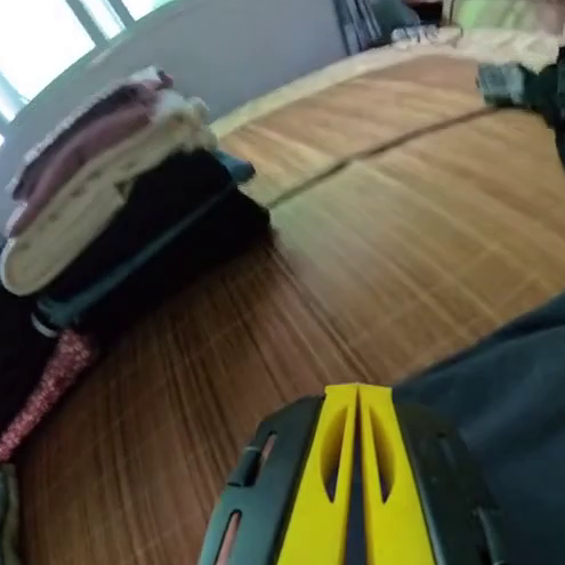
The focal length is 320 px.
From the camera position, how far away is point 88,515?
0.347m

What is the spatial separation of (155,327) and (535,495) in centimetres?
55.9

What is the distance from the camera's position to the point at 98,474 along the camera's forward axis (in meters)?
0.386

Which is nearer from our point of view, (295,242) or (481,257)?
(481,257)

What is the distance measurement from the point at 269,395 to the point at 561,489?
29.3cm

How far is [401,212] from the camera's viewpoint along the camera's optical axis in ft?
1.531

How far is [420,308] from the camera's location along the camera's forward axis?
338 millimetres

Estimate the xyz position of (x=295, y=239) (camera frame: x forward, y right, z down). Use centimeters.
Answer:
(52.3, 1.8, -6.8)

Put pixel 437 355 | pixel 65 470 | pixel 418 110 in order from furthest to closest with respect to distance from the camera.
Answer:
1. pixel 418 110
2. pixel 65 470
3. pixel 437 355

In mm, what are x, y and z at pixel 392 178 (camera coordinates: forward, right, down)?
(541, 176, -187)

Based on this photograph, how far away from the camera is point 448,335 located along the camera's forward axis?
0.987 ft

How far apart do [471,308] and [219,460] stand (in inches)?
12.69

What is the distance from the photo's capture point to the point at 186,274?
55.2cm

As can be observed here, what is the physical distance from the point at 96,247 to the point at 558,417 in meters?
0.559

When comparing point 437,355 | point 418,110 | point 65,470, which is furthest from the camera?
point 418,110

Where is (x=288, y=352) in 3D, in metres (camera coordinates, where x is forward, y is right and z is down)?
(0.374, 0.006, 0.080)

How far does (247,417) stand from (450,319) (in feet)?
0.810

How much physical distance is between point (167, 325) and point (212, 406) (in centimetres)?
20.2

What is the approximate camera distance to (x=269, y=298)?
0.452m

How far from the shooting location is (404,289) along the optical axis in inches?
14.42

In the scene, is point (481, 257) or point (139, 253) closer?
point (481, 257)

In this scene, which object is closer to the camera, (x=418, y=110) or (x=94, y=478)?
(x=94, y=478)

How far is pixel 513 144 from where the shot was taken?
0.509m
